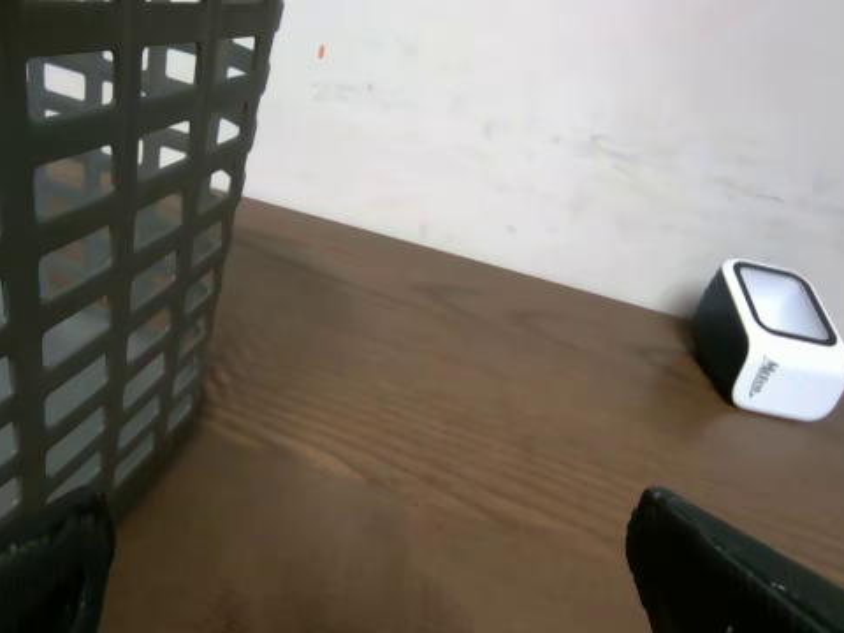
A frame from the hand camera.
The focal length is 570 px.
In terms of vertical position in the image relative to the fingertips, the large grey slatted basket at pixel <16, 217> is further up.
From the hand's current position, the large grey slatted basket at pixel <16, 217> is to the left.
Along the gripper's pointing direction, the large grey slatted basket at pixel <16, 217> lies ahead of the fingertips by 53 millimeters.
